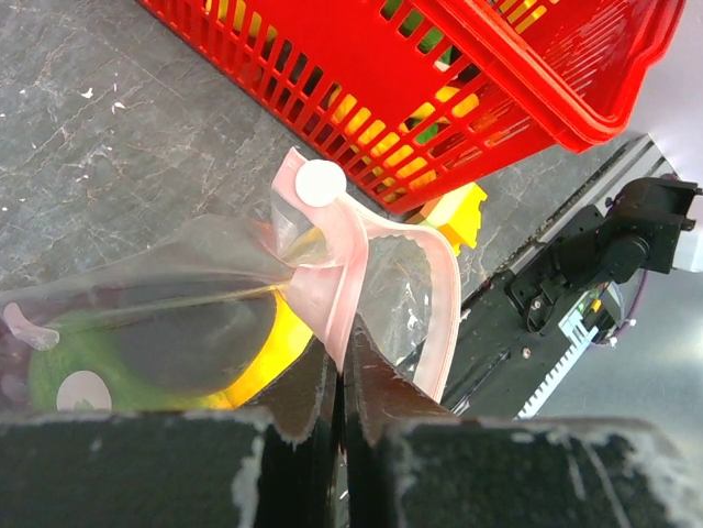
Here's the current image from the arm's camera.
Prompt: What is the Euclidean distance between point column 109, row 123 and point column 23, row 268, in inches?
Response: about 5.4 in

Prompt: What is the Euclidean distance between point column 372, row 289 and point column 160, row 122, in inches?
Response: about 9.5 in

Prompt: What is the Euclidean distance between point column 63, row 55 and point column 535, row 102, in inches?
Response: about 14.9 in

Prompt: How far back from the lens is point column 372, row 289, in inches?
Response: about 17.7 in

